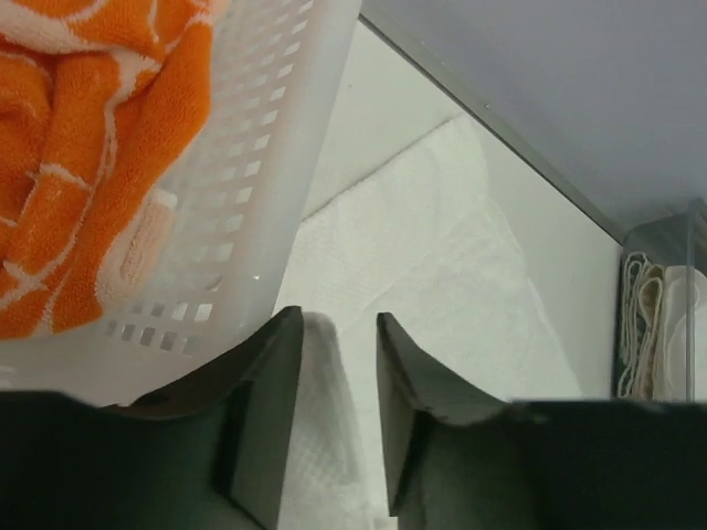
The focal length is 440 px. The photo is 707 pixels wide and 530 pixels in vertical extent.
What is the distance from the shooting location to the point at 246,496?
3.23 inches

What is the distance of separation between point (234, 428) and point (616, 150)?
21.22 inches

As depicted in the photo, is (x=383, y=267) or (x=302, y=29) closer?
(x=302, y=29)

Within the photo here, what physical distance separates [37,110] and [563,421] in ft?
0.585

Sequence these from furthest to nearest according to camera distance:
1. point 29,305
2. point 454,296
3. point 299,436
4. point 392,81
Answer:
point 454,296 > point 392,81 > point 299,436 > point 29,305

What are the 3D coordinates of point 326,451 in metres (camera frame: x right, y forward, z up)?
(-0.015, 0.266, -0.111)

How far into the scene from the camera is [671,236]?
535mm

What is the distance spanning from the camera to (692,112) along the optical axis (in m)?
0.404

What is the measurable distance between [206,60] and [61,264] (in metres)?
0.101

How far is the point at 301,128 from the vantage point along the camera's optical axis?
147 mm

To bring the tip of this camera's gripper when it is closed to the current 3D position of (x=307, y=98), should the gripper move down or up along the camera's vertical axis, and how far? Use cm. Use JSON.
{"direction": "up", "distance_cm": 7.6}

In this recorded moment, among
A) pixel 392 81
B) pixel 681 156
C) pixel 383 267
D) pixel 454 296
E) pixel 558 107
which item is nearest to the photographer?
pixel 383 267

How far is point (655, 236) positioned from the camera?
55.5 centimetres

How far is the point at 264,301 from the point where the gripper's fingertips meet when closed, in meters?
0.029

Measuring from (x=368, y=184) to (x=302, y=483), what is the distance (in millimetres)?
198

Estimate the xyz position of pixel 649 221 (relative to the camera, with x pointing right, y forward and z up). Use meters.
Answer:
(0.398, 0.574, 0.065)

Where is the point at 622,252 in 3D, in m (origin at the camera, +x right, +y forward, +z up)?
(0.371, 0.588, 0.024)

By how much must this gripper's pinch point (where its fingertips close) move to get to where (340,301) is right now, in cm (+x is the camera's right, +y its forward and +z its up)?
(-0.2, 13.5, -0.4)

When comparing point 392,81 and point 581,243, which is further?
point 581,243

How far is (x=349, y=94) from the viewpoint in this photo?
0.306 m

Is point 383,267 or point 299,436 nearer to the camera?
point 299,436

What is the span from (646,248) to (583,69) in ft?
0.966

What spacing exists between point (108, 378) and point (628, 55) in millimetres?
437

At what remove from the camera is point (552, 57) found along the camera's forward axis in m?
0.377

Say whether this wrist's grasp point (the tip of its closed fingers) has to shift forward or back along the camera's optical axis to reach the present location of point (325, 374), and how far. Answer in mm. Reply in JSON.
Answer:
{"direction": "forward", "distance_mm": 119}

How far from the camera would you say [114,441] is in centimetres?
4.3

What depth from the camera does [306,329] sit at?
26.3 centimetres
